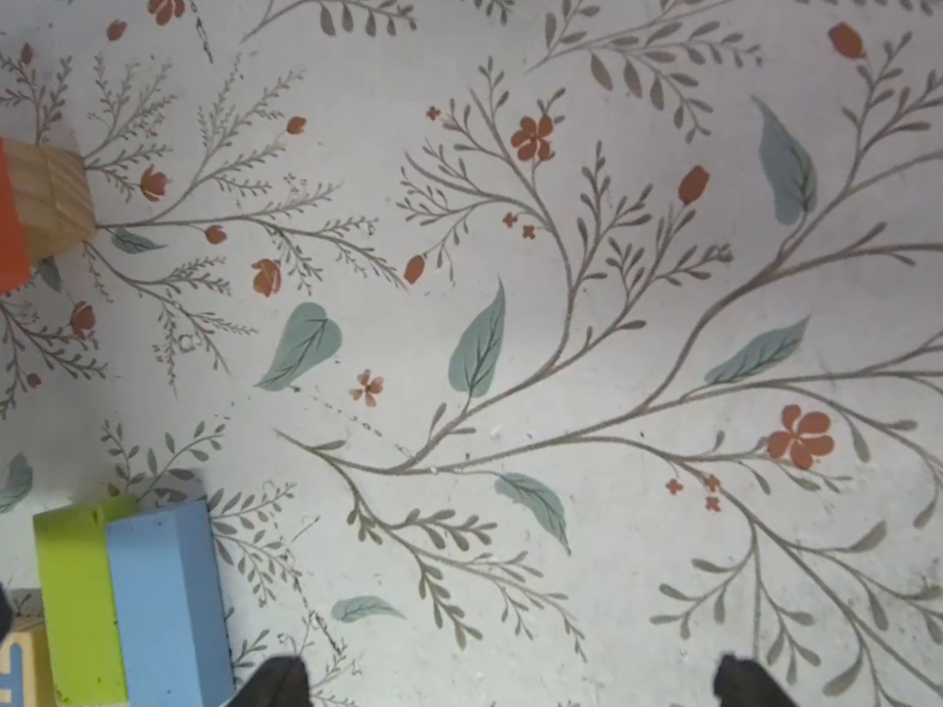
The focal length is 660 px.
Query: If the gripper visits the blue block @ (169,605) and then comes home, is the outward part of the trip rightward as seen from the wrist camera?
Result: no
Query: As seen from the camera, a string stretched from the gripper to the blue block @ (169,605) would run in which direction, right or left?
Result: left
